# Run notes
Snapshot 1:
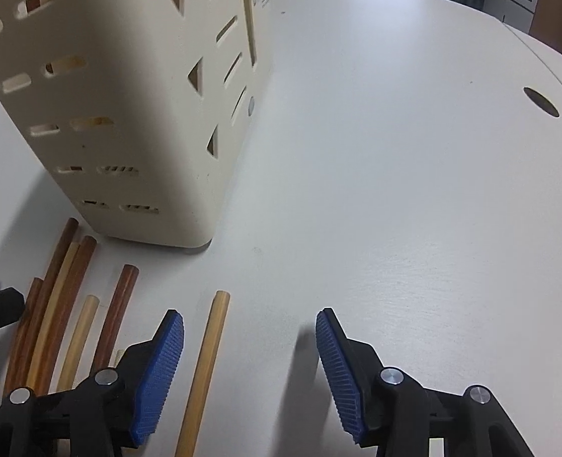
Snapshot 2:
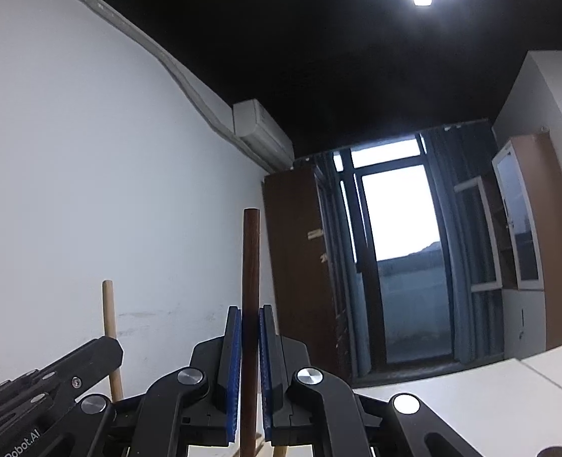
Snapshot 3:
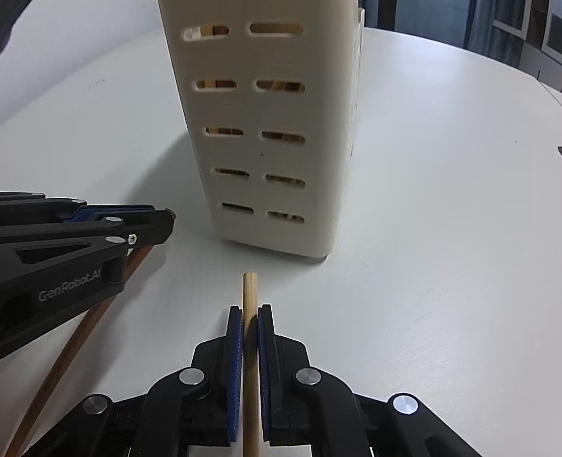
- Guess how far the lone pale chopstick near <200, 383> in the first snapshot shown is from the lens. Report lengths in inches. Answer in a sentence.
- The depth is 4.3 inches.
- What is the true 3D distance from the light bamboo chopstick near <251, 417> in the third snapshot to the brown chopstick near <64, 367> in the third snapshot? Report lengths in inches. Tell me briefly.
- approx 4.9 inches
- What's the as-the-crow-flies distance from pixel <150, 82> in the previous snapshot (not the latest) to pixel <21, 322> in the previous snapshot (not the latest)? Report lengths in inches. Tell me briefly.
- Close to 47.9 inches.
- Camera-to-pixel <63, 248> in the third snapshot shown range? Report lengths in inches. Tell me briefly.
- 3.2 inches.
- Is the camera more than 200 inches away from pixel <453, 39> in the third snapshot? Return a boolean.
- False
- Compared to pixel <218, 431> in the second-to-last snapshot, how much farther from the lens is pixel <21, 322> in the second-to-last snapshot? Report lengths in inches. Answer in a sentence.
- Pixel <21, 322> in the second-to-last snapshot is 19.3 inches farther back.
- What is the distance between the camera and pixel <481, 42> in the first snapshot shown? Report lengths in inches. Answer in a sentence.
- It's about 13.2 inches away.
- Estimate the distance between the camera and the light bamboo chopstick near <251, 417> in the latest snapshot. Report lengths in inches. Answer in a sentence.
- The light bamboo chopstick near <251, 417> in the latest snapshot sits about 3.9 inches away.
